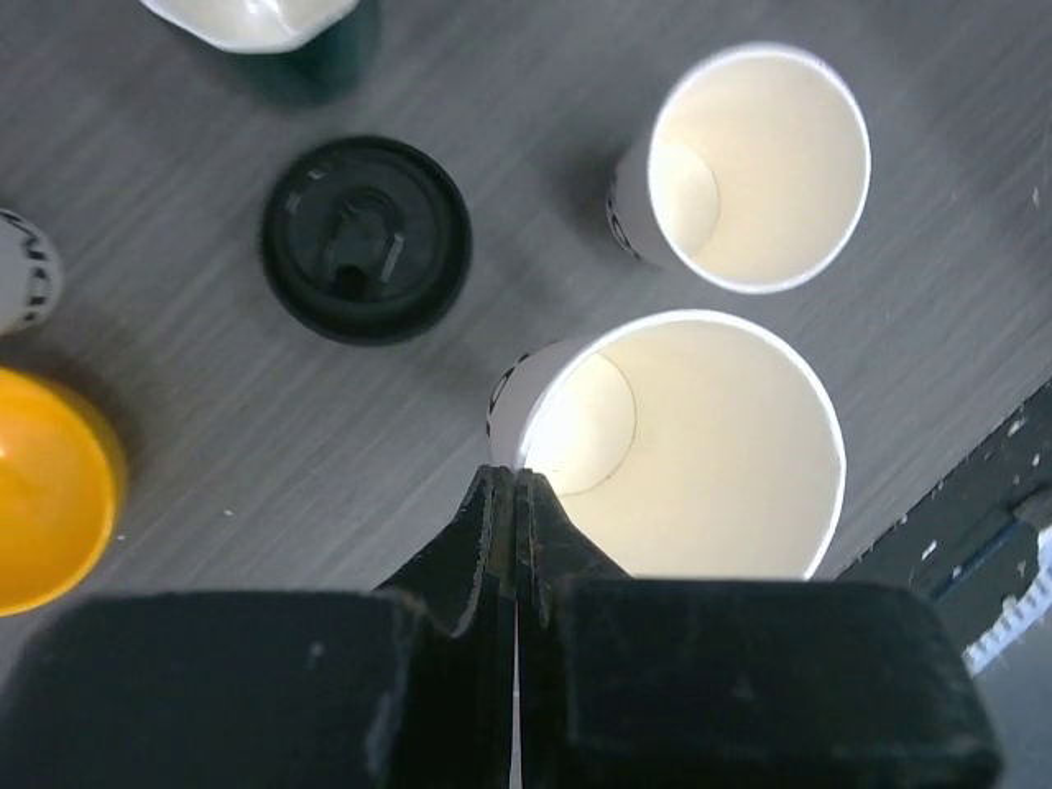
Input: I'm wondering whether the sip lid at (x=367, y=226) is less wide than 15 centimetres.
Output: yes
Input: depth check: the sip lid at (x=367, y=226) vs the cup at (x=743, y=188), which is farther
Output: the cup
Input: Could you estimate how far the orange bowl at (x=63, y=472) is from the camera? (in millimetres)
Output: approximately 303 millimetres
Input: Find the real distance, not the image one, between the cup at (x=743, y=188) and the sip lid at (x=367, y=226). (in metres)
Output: approximately 0.180 metres
